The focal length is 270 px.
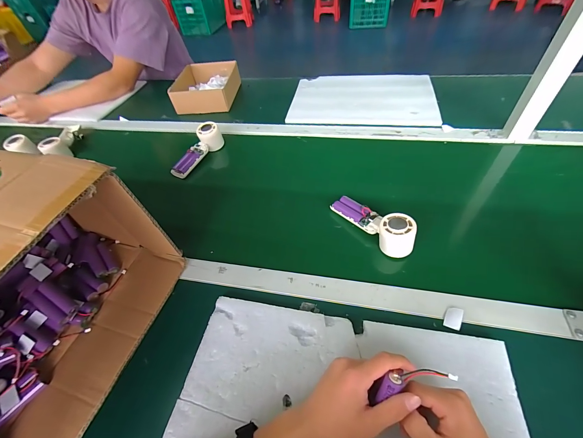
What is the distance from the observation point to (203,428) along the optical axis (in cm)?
32.4

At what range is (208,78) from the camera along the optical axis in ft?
3.031

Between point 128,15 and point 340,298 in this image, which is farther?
point 128,15

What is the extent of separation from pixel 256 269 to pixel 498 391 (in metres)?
0.360

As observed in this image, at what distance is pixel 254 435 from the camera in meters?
0.284

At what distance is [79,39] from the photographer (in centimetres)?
102.1

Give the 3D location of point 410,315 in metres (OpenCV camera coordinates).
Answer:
(0.175, 0.142, 0.395)

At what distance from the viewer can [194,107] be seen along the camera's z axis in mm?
818

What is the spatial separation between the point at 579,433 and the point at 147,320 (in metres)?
0.558

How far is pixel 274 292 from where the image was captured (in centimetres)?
44.2

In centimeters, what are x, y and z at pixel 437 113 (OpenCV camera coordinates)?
(37.0, -26.8, 68.4)

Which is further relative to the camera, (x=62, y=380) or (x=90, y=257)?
(x=90, y=257)

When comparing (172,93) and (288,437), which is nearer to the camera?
(288,437)

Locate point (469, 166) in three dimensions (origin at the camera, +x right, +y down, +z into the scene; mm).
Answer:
(436, -129, 659)

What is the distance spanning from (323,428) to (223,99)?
0.808 m

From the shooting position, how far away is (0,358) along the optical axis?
14.03 inches

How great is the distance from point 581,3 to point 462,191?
1.239ft

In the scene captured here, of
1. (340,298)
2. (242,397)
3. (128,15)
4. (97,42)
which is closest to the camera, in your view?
(242,397)

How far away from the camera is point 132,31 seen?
0.890 meters

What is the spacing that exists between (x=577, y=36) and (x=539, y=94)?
0.101 m

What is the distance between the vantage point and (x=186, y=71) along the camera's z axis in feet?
2.928

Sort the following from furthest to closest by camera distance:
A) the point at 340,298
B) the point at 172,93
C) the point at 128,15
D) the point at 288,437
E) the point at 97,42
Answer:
the point at 97,42, the point at 128,15, the point at 172,93, the point at 340,298, the point at 288,437

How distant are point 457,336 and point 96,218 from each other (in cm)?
63.2
